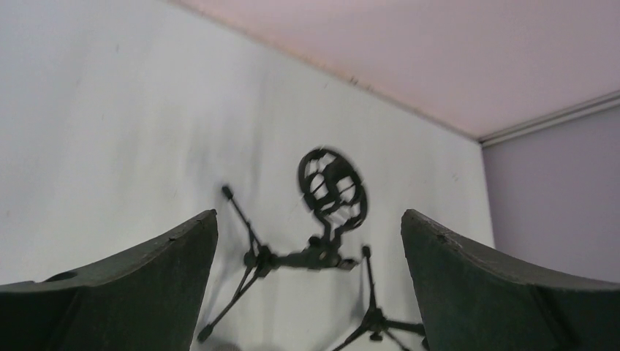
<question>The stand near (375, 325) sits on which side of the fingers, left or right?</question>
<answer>right</answer>
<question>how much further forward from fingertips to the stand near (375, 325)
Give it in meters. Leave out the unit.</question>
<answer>0.063</answer>
